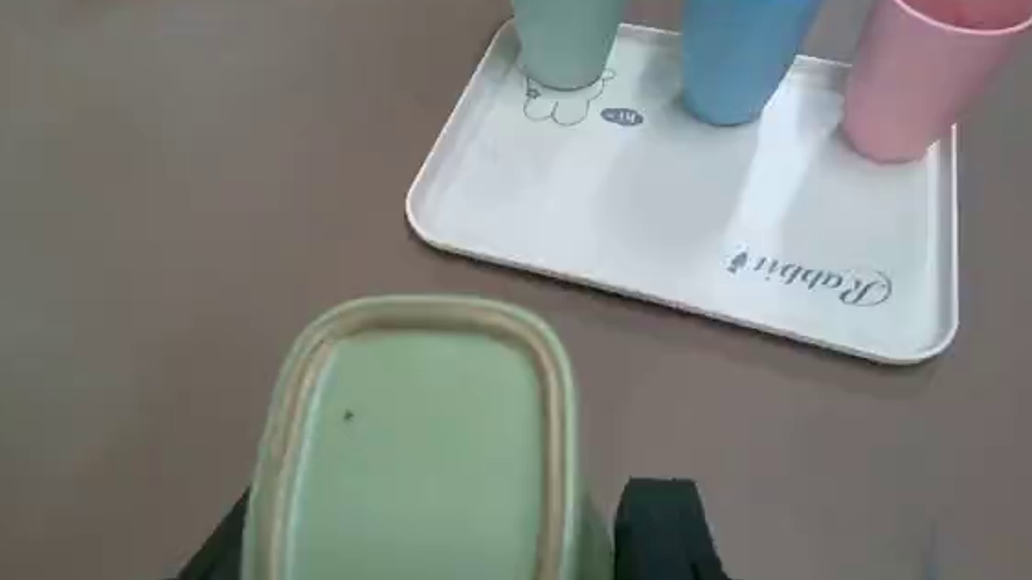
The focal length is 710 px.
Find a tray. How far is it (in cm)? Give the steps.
Pixel: (661, 206)
Endpoints: (455, 108), (958, 238)
Size in the image = sqrt((958 - 455)**2 + (238 - 108)**2) = 520 px
Physical size ~ 31.0 cm
Depth = focal length * physical size / size in the image = 710 * 31.0 / 520 = 42.3 cm
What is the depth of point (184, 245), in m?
0.421
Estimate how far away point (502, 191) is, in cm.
43.4
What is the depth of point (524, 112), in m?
0.472
